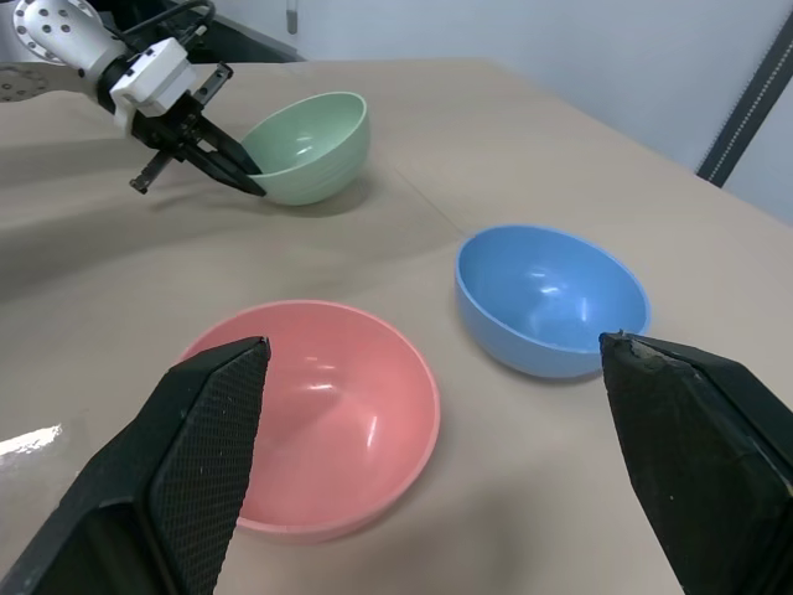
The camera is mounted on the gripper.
Can I get the width of the blue bowl seen at x=540, y=291? Answer: ~12.8 centimetres
The green bowl seen at x=306, y=143 from the pink bowl seen at x=351, y=405, distance? Answer: ~28.3 centimetres
